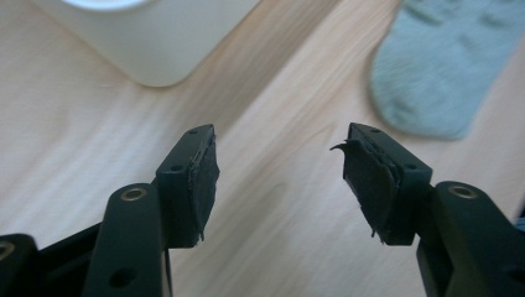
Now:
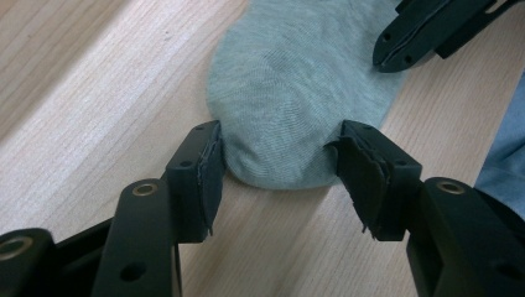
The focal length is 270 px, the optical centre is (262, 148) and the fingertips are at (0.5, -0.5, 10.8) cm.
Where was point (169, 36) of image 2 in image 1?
[343, 45]
